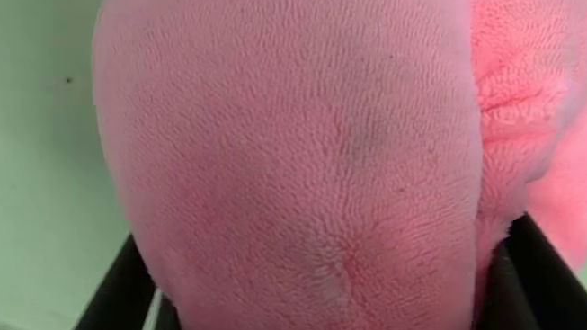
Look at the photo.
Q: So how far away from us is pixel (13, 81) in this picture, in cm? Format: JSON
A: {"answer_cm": 16.5}
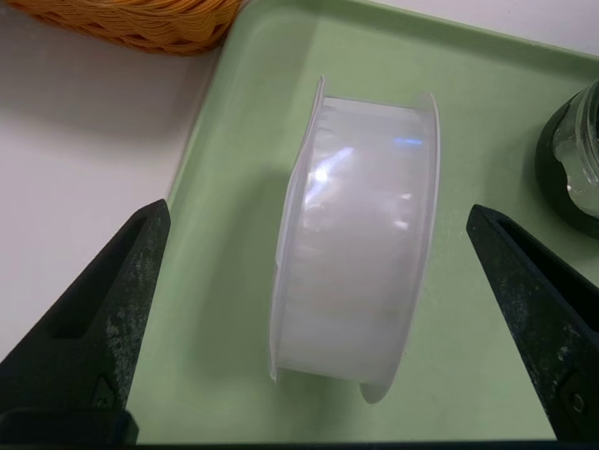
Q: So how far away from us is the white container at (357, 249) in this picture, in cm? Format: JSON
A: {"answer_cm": 9.9}
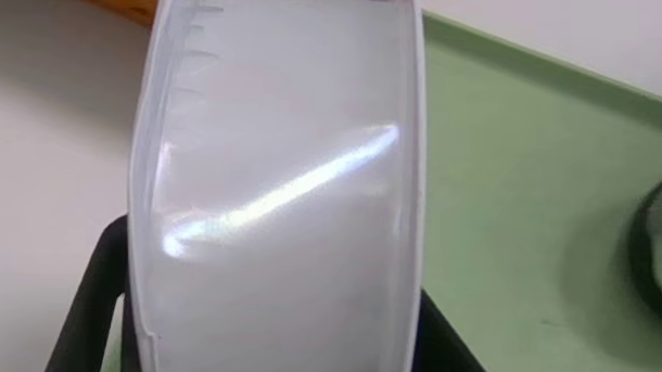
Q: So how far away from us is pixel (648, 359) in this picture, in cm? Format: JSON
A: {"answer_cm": 30.0}
